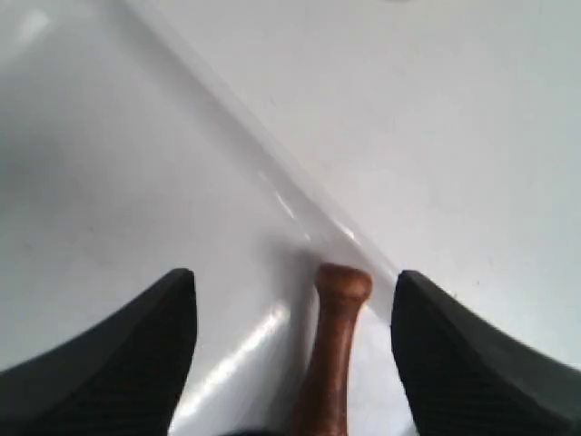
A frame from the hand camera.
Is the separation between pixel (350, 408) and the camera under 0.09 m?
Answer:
no
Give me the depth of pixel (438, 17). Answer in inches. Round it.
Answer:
9
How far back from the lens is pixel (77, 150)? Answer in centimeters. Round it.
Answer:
18
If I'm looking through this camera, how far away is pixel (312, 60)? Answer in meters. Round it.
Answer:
0.21
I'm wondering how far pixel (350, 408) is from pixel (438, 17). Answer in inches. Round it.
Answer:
8
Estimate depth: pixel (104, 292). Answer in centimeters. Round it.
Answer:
18
